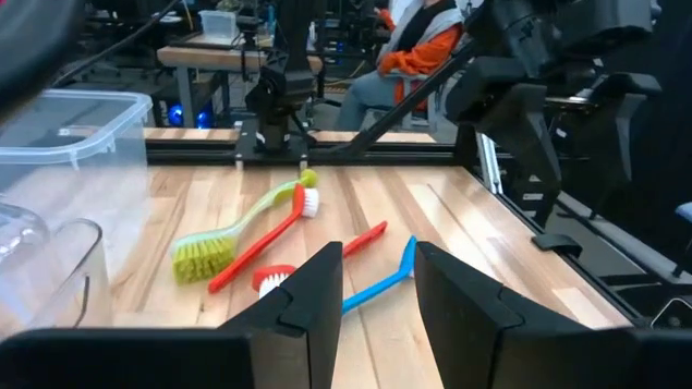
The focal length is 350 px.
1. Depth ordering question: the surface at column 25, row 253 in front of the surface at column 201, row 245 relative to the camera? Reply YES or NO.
YES
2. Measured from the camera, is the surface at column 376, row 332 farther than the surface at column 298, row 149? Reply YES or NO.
NO
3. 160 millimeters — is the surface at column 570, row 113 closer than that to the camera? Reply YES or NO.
NO
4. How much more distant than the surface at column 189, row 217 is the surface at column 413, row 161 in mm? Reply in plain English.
The surface at column 413, row 161 is farther from the camera than the surface at column 189, row 217 by 194 millimeters.
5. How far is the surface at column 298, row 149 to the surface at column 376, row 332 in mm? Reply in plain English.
A string stretched from the surface at column 298, row 149 to the surface at column 376, row 332 would measure 384 millimeters.
